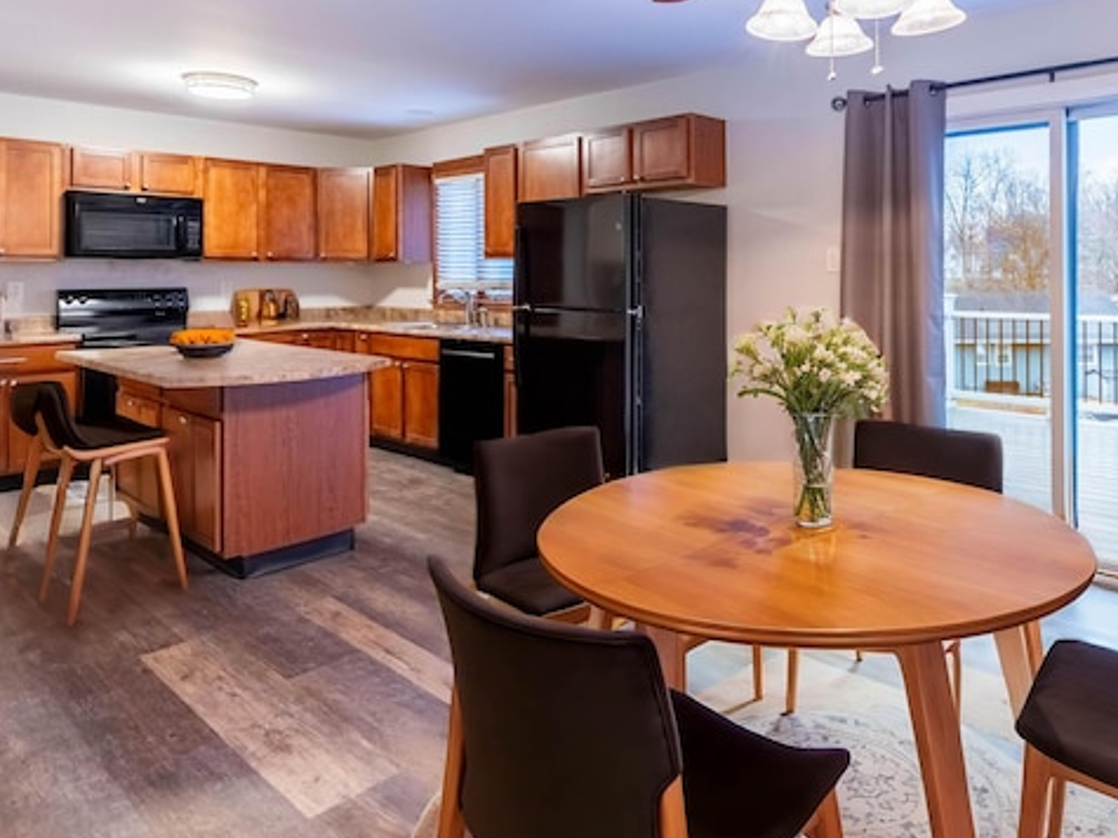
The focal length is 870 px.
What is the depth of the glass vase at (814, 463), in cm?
188.6
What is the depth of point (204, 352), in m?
3.915
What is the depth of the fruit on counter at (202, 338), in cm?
399.0
